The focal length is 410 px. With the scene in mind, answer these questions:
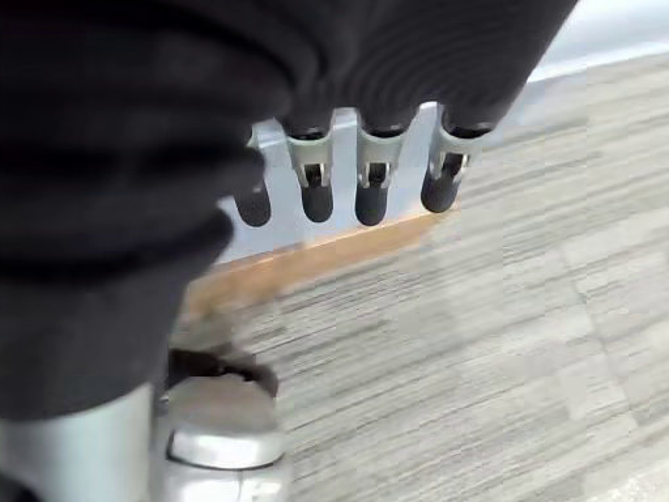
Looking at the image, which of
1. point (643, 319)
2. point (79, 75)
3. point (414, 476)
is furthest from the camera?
point (643, 319)

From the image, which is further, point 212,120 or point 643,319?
point 643,319

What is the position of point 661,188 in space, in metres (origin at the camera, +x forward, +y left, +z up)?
(0.697, -0.536, 0.102)

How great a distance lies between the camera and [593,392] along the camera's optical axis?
0.622 meters

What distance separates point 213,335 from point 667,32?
519mm

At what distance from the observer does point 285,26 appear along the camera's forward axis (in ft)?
0.203

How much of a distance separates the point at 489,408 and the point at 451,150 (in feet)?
1.832

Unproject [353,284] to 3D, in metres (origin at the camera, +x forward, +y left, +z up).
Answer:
(0.591, -0.028, -0.048)

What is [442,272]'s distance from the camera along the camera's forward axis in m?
0.617

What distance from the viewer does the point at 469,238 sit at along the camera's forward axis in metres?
0.632

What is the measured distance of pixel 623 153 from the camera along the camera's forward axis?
69.7cm

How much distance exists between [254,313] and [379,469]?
26.9 centimetres

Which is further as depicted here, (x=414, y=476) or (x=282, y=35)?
(x=414, y=476)

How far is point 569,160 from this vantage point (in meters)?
0.679

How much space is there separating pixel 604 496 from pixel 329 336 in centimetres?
45.1

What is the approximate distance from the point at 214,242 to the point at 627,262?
760 millimetres

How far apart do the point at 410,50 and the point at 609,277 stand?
0.713 m

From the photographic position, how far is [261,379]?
550 mm

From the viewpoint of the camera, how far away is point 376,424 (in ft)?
1.860

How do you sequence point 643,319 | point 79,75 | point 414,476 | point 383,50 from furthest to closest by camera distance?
1. point 643,319
2. point 414,476
3. point 383,50
4. point 79,75

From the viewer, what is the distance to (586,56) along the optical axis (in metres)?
0.140

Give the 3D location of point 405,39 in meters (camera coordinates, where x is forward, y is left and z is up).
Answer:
(0.076, -0.013, 0.039)

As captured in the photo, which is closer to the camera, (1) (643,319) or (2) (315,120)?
(2) (315,120)
